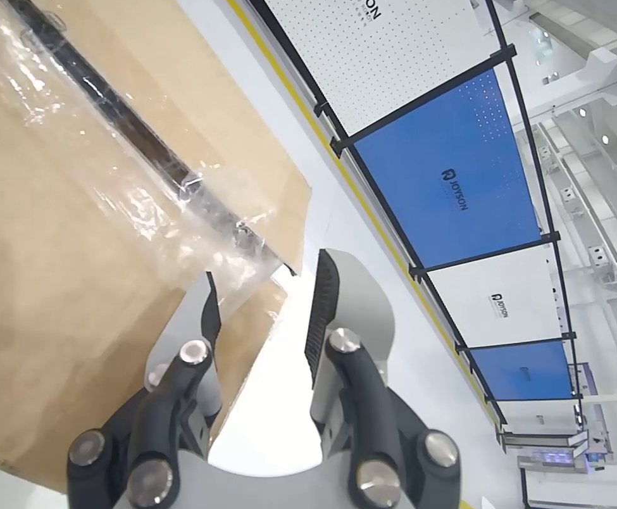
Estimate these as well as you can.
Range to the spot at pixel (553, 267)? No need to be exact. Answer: 278cm
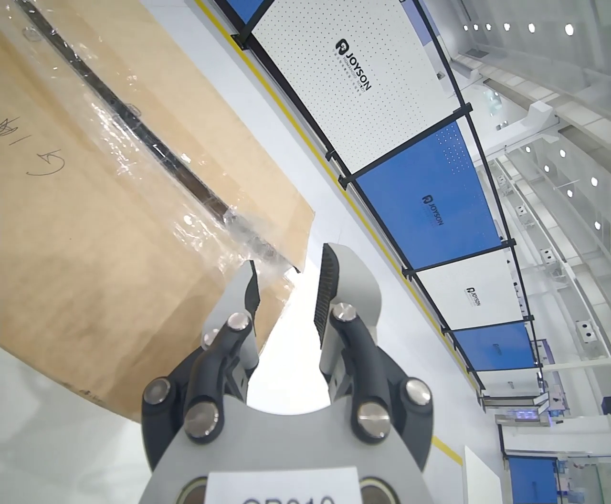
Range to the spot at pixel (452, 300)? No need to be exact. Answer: 311cm
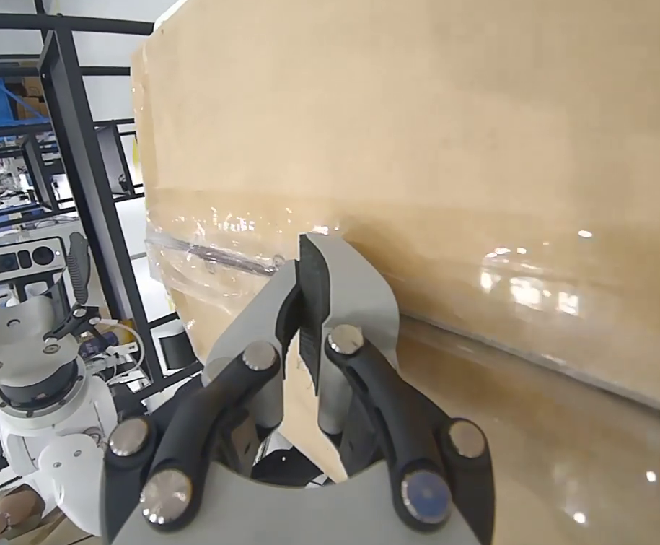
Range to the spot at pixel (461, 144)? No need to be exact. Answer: 9cm
